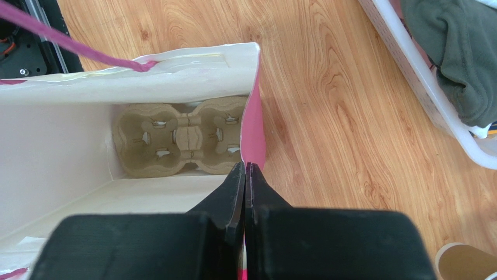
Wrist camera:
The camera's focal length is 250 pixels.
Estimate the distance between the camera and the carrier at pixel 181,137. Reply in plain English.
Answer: Its depth is about 15 inches.
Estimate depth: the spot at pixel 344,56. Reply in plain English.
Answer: 15 inches, roughly.
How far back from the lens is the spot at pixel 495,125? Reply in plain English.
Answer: The depth is 11 inches.
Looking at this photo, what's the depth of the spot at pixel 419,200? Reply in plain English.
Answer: About 15 inches from the camera.
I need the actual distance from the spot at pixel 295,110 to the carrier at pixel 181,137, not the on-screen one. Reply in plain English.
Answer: 7 inches or so.
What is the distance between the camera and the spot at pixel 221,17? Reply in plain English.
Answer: It's 15 inches away.
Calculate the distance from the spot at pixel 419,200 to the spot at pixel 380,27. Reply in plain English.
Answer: About 10 inches apart.
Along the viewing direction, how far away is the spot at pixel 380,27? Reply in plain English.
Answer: 13 inches from the camera.
